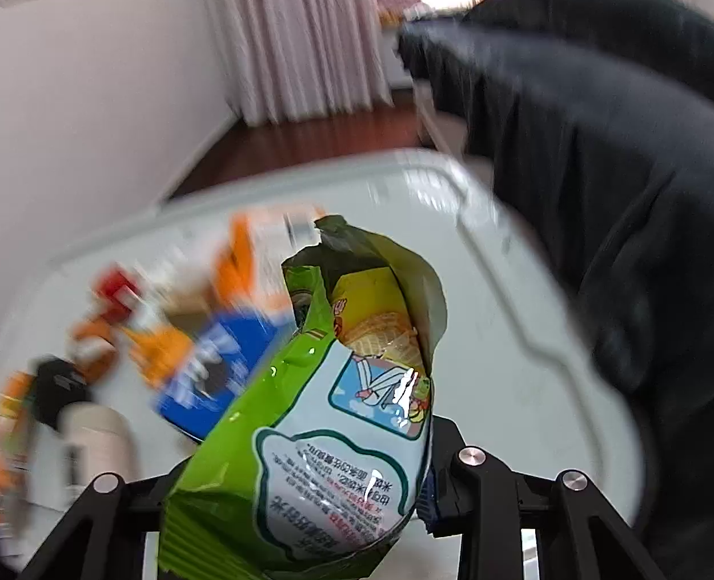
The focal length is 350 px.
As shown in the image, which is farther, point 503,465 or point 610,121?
point 610,121

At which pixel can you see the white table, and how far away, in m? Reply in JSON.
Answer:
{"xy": [521, 397], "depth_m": 0.190}

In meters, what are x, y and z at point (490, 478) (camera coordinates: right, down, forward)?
(0.031, 0.043, 0.068)

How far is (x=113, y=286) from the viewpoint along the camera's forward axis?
0.28 m

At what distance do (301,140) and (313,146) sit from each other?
0.365 ft

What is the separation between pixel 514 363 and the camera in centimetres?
20.8

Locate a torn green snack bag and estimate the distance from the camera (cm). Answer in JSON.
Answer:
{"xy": [333, 426], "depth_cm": 7.2}

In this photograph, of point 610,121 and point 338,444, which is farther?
point 610,121

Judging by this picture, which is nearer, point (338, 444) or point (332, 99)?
point (338, 444)

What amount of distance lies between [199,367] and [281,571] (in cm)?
13.5

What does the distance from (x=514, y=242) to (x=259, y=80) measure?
74.02 inches

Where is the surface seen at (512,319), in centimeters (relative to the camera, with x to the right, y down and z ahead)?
(10.8, 2.0, 22.8)

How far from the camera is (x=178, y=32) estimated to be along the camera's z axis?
109.0 centimetres

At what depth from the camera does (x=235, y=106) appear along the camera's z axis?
174.7cm

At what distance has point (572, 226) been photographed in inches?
10.07

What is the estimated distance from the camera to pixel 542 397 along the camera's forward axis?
18.7 centimetres

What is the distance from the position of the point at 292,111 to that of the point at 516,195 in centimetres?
172.0

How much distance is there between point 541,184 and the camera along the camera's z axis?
300 mm

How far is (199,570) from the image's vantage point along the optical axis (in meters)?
0.05
